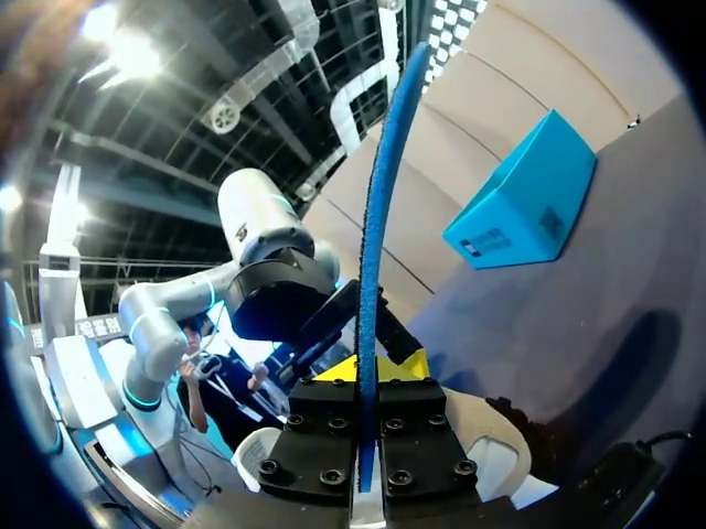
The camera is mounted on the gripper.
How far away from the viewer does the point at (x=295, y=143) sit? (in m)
Approx. 4.497 m
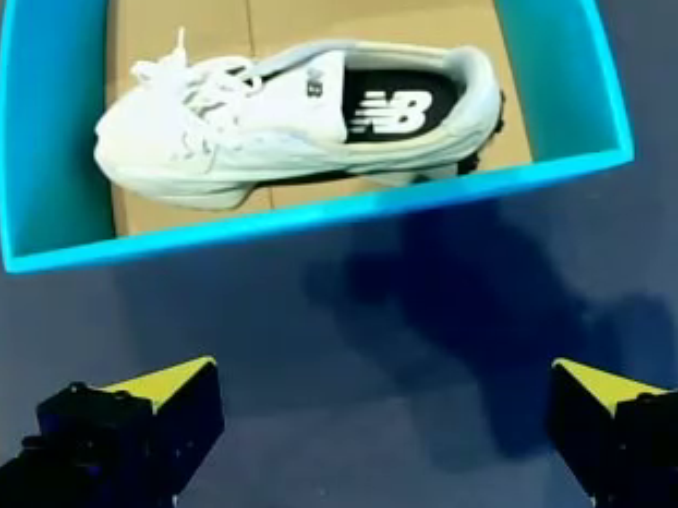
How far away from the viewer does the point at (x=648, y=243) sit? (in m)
Approx. 0.335 m
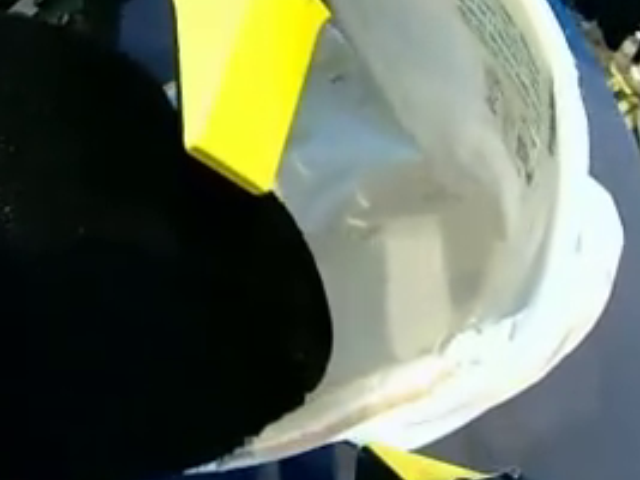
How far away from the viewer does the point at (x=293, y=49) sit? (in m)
Approx. 0.081 m
